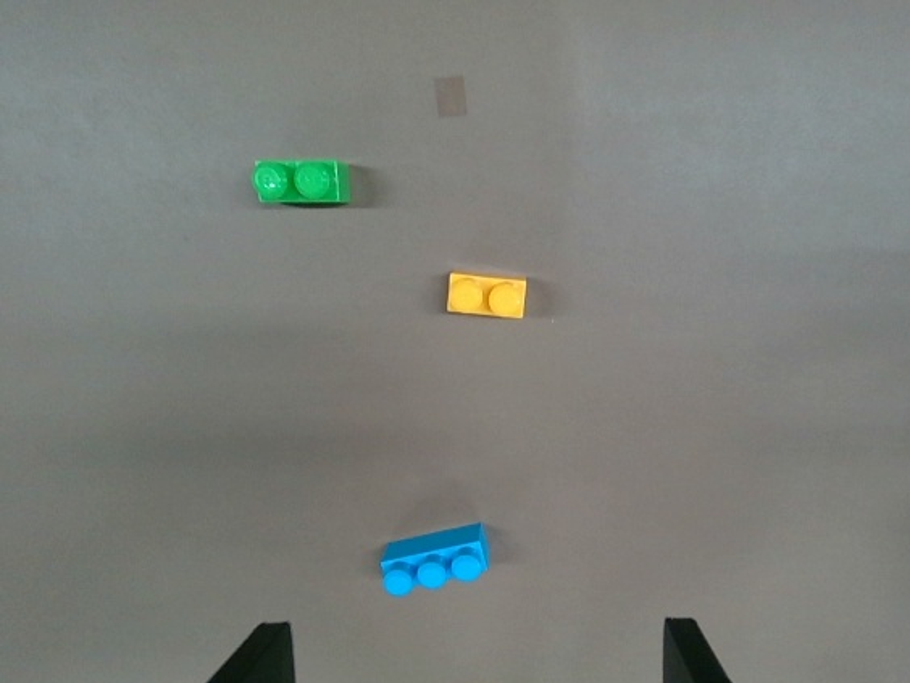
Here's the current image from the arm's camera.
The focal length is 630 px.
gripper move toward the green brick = Left 16.8 cm, up 19.5 cm, forward 32.2 cm.
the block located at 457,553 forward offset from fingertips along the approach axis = 39.6 cm.
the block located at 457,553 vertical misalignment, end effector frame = Down 11.7 cm.
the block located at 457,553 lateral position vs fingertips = Left 4.9 cm.
